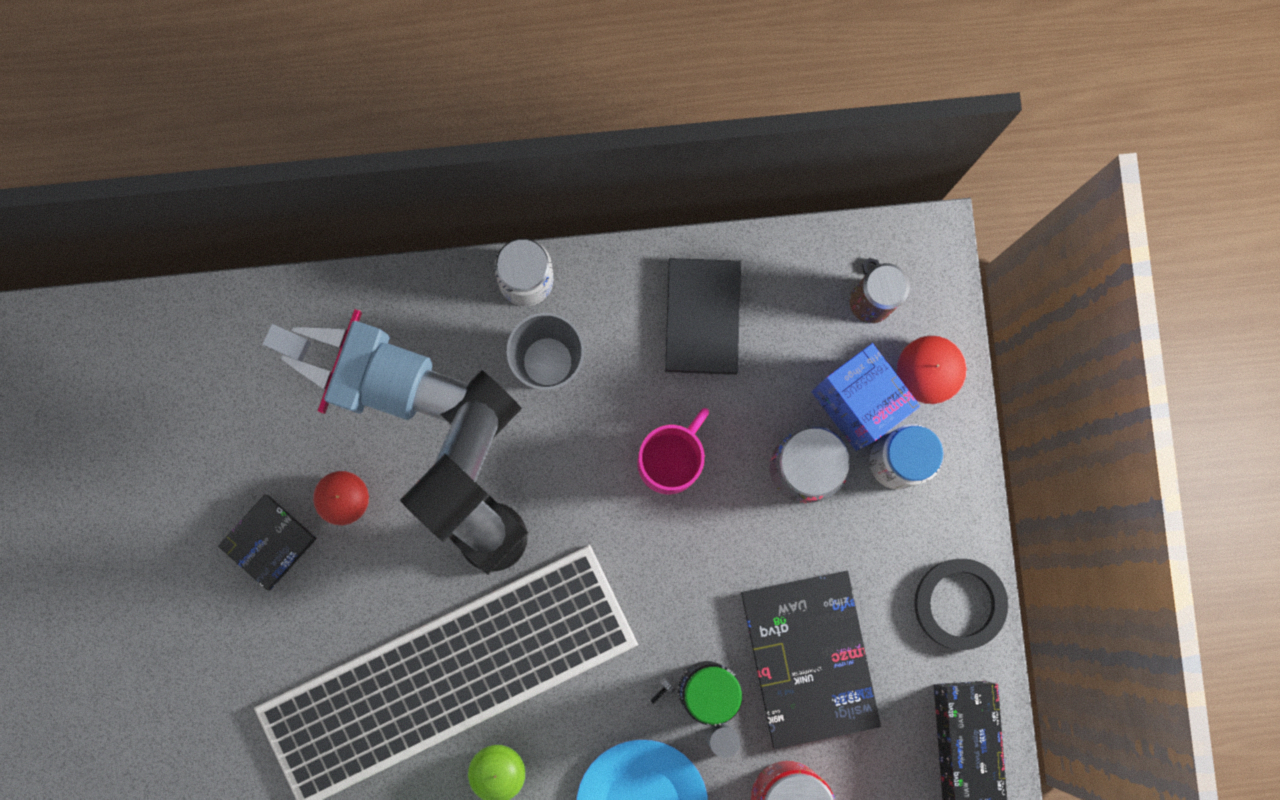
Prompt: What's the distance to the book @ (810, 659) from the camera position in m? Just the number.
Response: 2.38

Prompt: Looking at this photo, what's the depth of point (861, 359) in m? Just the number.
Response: 2.27

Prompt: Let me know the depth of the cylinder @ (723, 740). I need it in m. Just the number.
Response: 2.32

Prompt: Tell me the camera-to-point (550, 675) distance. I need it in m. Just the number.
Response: 2.38

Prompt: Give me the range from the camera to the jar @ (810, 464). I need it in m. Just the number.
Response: 2.31

